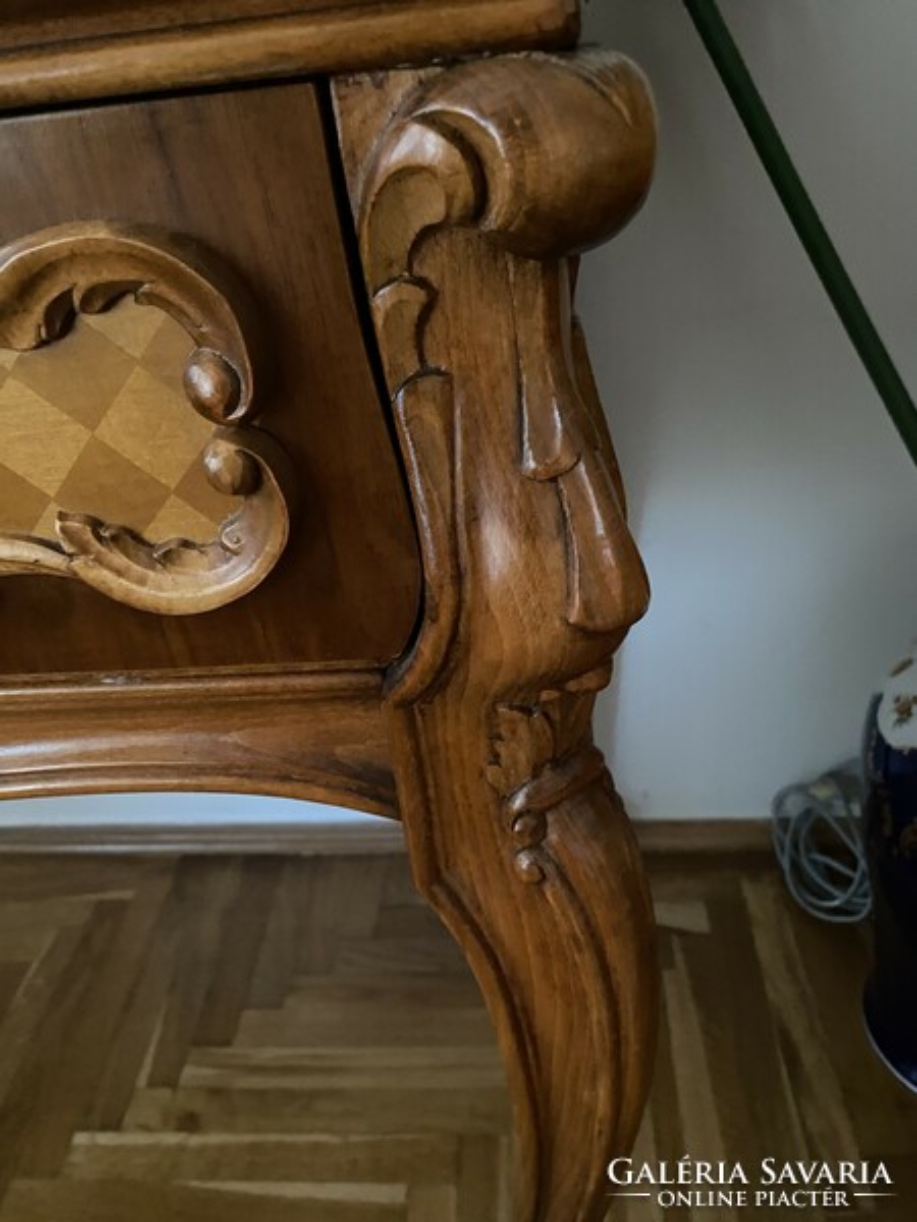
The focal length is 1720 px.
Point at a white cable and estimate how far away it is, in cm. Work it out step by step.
Location: (824, 846)
Opposite edges: (816, 781), (834, 921)
Span in the image = √((834 - 816)² + (921 - 781)²) = 141 px
True span ≈ 12.0 cm
Depth = focal length × true span / span in the image = 1720 × 12.0 / 141 = 146.4 cm
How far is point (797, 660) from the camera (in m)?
1.43
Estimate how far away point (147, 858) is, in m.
1.59
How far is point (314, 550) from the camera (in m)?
0.77
